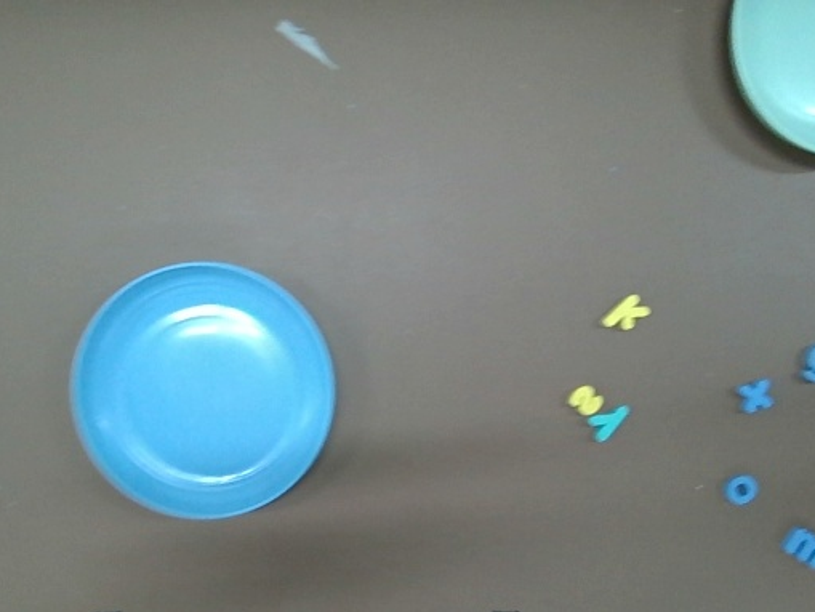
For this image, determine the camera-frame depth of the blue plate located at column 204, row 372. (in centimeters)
49.1
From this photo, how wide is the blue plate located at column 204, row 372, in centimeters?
20.1
